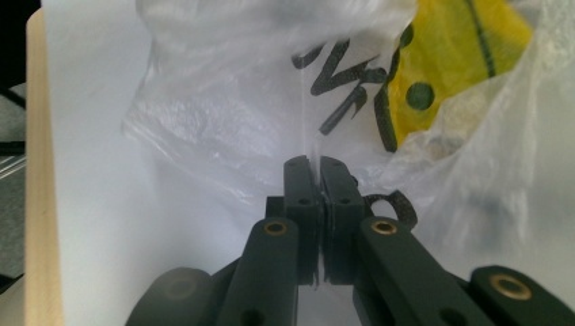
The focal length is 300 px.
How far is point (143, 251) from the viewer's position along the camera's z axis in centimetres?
13.0

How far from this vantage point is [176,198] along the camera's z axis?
0.138 metres

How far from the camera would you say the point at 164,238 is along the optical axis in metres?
0.131

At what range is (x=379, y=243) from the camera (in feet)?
0.211

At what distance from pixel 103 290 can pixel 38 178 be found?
0.299 feet

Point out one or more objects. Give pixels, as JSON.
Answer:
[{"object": "film", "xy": [223, 102]}, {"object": "yellow packet", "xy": [461, 46]}]

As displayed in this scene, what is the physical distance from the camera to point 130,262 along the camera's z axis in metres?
0.129

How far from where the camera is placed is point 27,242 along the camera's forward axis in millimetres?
156

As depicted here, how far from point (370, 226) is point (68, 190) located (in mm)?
158

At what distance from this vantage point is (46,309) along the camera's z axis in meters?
0.138

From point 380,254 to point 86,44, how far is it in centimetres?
24.5

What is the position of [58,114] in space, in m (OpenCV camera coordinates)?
(-0.142, -0.030, 0.182)

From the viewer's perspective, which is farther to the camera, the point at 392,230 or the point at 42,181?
the point at 42,181

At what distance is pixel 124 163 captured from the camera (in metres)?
0.154

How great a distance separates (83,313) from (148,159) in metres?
0.072

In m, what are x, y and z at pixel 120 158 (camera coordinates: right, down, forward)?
(-0.089, -0.002, 0.156)

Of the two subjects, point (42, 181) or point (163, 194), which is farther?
point (42, 181)

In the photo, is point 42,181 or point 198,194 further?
point 42,181
